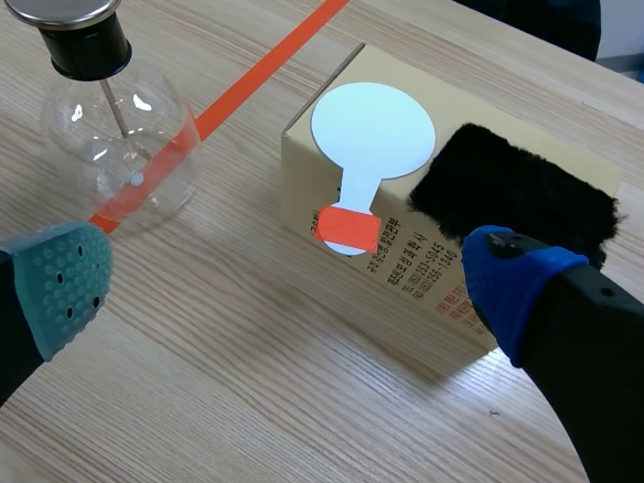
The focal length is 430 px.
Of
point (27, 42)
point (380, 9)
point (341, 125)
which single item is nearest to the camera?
point (341, 125)

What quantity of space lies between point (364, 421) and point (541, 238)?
0.497 feet

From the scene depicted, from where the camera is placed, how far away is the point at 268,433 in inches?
10.32

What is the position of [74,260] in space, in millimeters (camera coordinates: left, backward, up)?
(54, -94, -4)

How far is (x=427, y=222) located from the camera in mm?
221

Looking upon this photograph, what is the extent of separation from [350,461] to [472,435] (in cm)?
7.8

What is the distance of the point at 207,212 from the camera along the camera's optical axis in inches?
13.09

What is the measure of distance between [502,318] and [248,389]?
210 millimetres

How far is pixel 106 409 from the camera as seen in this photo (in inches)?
10.34

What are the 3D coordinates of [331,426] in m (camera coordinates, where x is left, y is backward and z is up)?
(-0.006, -0.266, -0.113)

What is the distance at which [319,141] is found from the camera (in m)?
0.239

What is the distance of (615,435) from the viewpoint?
68mm

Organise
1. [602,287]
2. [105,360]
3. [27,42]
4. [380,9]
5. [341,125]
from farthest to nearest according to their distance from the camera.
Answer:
[380,9]
[27,42]
[105,360]
[341,125]
[602,287]

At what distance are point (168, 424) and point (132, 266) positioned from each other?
111 millimetres

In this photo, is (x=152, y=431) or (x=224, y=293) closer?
(x=152, y=431)

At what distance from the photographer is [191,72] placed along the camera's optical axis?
404 mm

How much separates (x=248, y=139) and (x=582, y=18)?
46.8 cm

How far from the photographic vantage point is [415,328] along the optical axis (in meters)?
0.299

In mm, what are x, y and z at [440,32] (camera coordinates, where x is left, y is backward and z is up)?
(-129, -460, 228)

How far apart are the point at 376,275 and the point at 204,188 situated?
6.01 inches

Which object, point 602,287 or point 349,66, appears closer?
point 602,287

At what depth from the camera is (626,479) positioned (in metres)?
0.066

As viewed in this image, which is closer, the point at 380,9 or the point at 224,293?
the point at 224,293
